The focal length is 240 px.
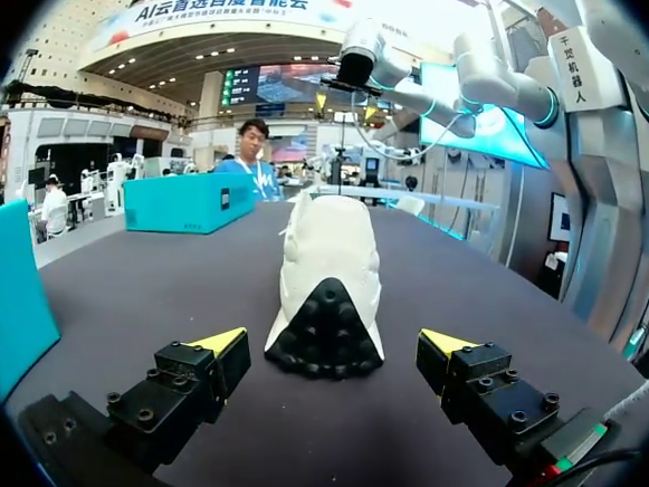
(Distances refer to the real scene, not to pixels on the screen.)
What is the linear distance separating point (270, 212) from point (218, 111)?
7.30 meters

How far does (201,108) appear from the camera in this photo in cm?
586.0

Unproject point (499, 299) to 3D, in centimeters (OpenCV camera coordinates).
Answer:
(24.6, 8.0, 25.9)

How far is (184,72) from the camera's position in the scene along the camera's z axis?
16.952 ft

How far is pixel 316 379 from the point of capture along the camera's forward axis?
0.490 ft

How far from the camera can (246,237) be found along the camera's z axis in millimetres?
494

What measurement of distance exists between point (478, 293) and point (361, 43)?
1.807 ft

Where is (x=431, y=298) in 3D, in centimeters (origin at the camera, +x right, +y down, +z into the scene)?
(13.4, 7.0, 27.0)

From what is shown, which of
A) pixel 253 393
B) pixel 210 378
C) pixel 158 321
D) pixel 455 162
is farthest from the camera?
pixel 455 162

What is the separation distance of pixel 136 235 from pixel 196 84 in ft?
27.54

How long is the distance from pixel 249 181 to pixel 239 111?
23.447 ft

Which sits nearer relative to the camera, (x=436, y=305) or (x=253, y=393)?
(x=253, y=393)

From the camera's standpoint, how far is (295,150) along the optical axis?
6485 millimetres

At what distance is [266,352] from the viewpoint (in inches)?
6.39

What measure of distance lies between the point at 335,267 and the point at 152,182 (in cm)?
56.3

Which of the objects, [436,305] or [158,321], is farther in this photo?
[436,305]

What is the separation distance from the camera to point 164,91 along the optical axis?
5.49 meters

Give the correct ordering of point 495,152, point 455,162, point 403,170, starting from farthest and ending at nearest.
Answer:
point 403,170, point 455,162, point 495,152

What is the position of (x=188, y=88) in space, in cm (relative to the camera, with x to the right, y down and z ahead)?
(-466.9, -520.0, 572.1)

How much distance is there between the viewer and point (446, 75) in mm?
1178

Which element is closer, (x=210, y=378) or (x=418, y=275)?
(x=210, y=378)

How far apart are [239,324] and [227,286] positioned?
0.08 m

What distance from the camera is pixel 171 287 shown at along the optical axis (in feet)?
0.83
